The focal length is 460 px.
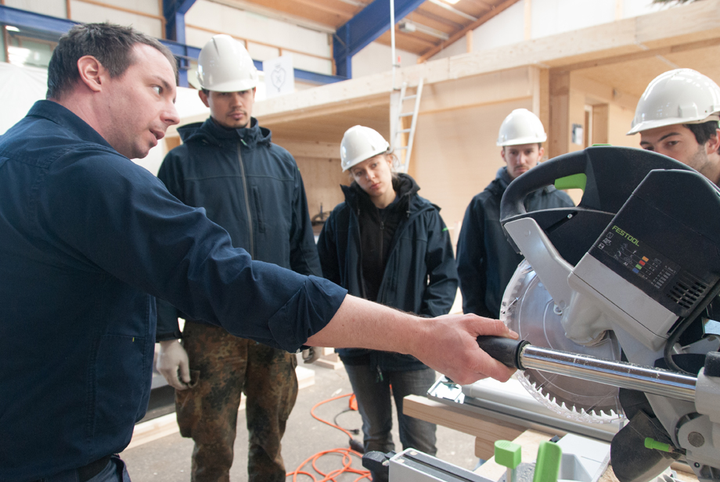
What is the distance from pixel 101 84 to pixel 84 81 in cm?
3

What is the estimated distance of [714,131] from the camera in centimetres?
148

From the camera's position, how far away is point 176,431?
2.93 metres

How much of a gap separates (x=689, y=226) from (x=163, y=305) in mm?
1601

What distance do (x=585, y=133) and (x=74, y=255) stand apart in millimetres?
4799

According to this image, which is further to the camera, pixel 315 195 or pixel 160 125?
pixel 315 195

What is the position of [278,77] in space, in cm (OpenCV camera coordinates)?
(-105, -210, 593)

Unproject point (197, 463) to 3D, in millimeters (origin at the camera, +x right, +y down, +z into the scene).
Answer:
(-614, 842, 1754)

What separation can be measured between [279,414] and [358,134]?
1281mm

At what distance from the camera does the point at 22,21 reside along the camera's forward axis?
7.47 meters

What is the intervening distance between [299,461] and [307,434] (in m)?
0.28

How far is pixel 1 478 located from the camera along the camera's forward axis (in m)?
0.79

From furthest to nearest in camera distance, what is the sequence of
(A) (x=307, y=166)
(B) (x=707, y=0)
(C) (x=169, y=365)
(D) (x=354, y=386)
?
(A) (x=307, y=166)
(B) (x=707, y=0)
(D) (x=354, y=386)
(C) (x=169, y=365)

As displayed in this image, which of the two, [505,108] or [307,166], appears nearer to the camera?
[505,108]

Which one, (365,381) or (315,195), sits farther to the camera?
(315,195)

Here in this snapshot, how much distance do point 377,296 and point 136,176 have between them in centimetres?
136

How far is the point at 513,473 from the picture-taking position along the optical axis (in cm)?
80

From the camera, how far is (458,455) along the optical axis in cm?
258

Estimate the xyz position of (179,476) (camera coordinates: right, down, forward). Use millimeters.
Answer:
(-959, 1255, 2467)

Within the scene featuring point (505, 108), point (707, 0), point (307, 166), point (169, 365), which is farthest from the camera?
point (307, 166)

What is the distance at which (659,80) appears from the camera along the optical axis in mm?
1561

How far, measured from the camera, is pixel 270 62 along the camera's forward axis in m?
5.94

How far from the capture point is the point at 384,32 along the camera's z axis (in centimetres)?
1139
